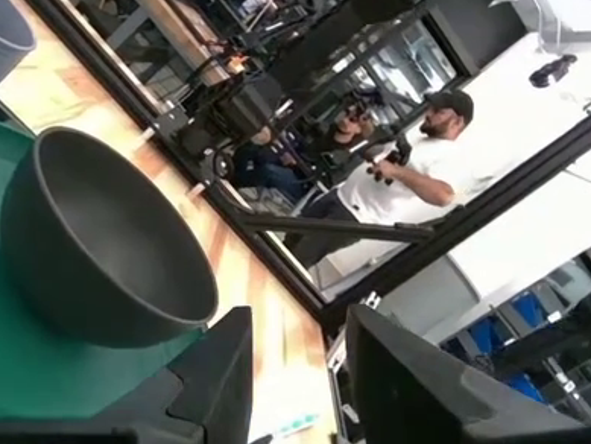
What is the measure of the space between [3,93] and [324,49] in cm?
41.1

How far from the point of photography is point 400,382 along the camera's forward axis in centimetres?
7.6

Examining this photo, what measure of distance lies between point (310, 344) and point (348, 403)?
107 millimetres

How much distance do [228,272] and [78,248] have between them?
0.448 metres

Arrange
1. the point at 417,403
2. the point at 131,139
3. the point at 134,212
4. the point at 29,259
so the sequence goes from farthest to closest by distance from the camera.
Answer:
the point at 131,139 > the point at 134,212 > the point at 29,259 > the point at 417,403

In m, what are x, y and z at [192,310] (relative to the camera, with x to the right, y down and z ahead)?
(-0.071, 0.061, 0.332)

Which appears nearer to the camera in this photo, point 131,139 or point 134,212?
point 134,212

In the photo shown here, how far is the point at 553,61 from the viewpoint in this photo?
3.761 metres

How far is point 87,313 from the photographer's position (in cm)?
25.5

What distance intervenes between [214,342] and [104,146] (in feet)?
0.996

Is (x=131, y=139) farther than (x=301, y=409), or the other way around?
(x=131, y=139)

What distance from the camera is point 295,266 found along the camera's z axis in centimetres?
92.3

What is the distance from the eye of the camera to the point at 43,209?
241 mm

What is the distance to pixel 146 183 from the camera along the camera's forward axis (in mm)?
373

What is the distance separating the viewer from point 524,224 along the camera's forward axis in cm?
355.7

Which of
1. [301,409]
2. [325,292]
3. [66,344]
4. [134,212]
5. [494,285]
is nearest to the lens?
[66,344]

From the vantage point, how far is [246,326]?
92mm

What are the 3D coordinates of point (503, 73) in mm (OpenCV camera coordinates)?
(1530, -1092, 3790)

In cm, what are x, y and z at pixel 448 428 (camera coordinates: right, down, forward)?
(1.9, 2.6, 6.2)

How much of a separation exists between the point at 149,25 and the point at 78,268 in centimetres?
245.2

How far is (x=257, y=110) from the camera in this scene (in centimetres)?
71.5

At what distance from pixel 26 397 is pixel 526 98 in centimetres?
409.3

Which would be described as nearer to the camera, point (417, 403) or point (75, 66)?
point (417, 403)
